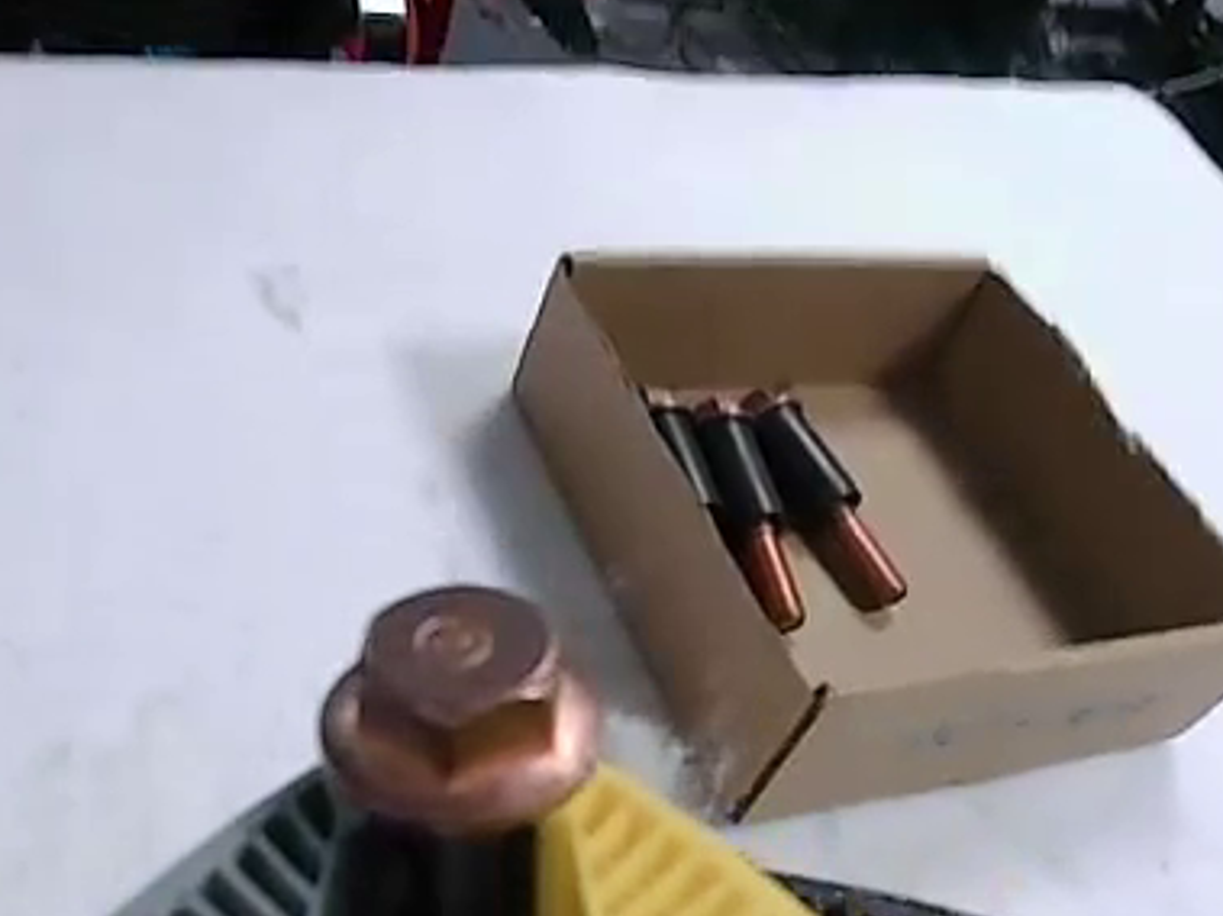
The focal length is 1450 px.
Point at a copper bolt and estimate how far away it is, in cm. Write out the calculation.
Position in the image: (456, 727)
Opposite edges: (459, 588), (459, 833)
Apparent span = 833 − 588 = 245 px
Actual span ≈ 1.9 cm
Depth = focal length × actual span ÷ apparent span = 1450 × 1.9 ÷ 245 = 11.2 cm
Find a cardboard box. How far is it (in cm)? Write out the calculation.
Position in the image: (1079, 617)
Opposite edges: (781, 260), (1027, 765)
Apparent span = √((1027 − 781)² + (765 − 260)²) = 562 px
Actual span ≈ 15.3 cm
Depth = focal length × actual span ÷ apparent span = 1450 × 15.3 ÷ 562 = 39.5 cm
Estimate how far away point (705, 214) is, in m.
0.522
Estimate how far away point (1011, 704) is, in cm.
33.3
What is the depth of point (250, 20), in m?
0.782
